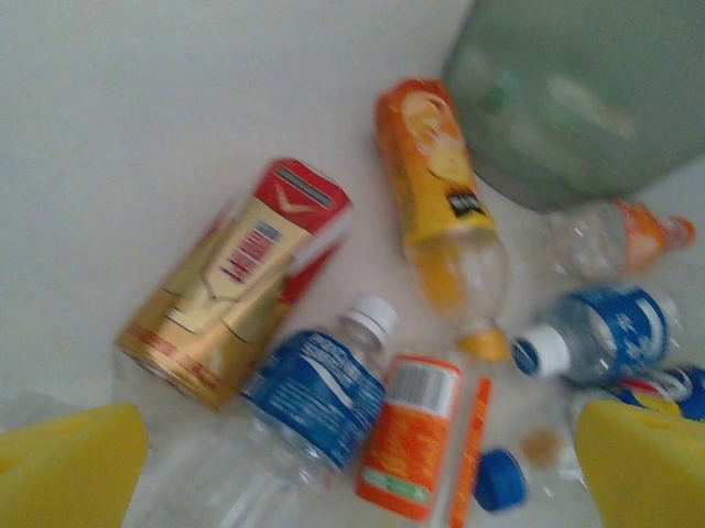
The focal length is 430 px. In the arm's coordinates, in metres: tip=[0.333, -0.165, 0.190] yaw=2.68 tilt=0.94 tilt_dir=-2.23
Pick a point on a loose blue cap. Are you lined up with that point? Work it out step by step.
Loose blue cap: at (501, 481)
Where the gripper would land, going straight down: (294, 454)
Offset right in the image ≈ 0.112 m
Offset up in the image ≈ -0.011 m
Image right, in the arm's axes = (cos(yaw), sin(yaw)) = (cos(2.68), sin(2.68)) = (-0.895, 0.445)
Image up, in the arm's axes = (-sin(yaw), cos(yaw)) = (-0.445, -0.895)
Move = offset right × image right + offset up × image up = 0.112 × (-0.895, 0.445) + (-0.011) × (-0.445, -0.895) = (-0.095, 0.060) m
Goal = tip + move = (0.333, -0.165) + (-0.095, 0.060) = (0.238, -0.105) m
Distance to move = √((-0.095)² + 0.060²) = 0.112 m
Lined up (within 0.02 m)? 0.112 ≥ 0.02, so no
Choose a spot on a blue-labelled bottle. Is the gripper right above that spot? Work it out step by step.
Blue-labelled bottle: at (314, 402)
Where the gripper would land, going straight down: (294, 454)
Offset right in the image ≈ 0.008 m
Offset up in the image ≈ 0.023 m
Image right, in the arm's axes = (cos(yaw), sin(yaw)) = (cos(2.68), sin(2.68)) = (-0.895, 0.445)
Image up, in the arm's axes = (-sin(yaw), cos(yaw)) = (-0.445, -0.895)
Move = offset right × image right + offset up × image up = 0.008 × (-0.895, 0.445) + 0.023 × (-0.445, -0.895) = (-0.017, -0.017) m
Goal = tip + move = (0.333, -0.165) + (-0.017, -0.017) = (0.316, -0.182) m
Distance to move = √((-0.017)² + (-0.017)²) = 0.024 m
Lined up (within 0.02 m)? 0.024 ≥ 0.02, so no
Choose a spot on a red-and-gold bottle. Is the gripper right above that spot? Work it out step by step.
Red-and-gold bottle: at (236, 279)
Where the gripper would land, going straight down: (294, 454)
Offset right in the image ≈ -0.034 m
Offset up in the image ≈ 0.079 m
Image right, in the arm's axes = (cos(yaw), sin(yaw)) = (cos(2.68), sin(2.68)) = (-0.895, 0.445)
Image up, in the arm's axes = (-sin(yaw), cos(yaw)) = (-0.445, -0.895)
Move = offset right × image right + offset up × image up = -0.034 × (-0.895, 0.445) + 0.079 × (-0.445, -0.895) = (-0.005, -0.086) m
Goal = tip + move = (0.333, -0.165) + (-0.005, -0.086) = (0.328, -0.251) m
Distance to move = √((-0.005)² + (-0.086)²) = 0.086 m
Lined up (within 0.02 m)? 0.086 ≥ 0.02, so no
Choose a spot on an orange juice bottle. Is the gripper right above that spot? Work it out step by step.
Orange juice bottle: at (441, 187)
Where the gripper would land, going straight down: (294, 454)
Offset right in the image ≈ 0.085 m
Offset up in the image ≈ 0.157 m
Image right, in the arm's axes = (cos(yaw), sin(yaw)) = (cos(2.68), sin(2.68)) = (-0.895, 0.445)
Image up, in the arm's axes = (-sin(yaw), cos(yaw)) = (-0.445, -0.895)
Move = offset right × image right + offset up × image up = 0.085 × (-0.895, 0.445) + 0.157 × (-0.445, -0.895) = (-0.146, -0.103) m
Goal = tip + move = (0.333, -0.165) + (-0.146, -0.103) = (0.187, -0.268) m
Distance to move = √((-0.146)² + (-0.103)²) = 0.179 m
Lined up (within 0.02 m)? 0.179 ≥ 0.02, so no
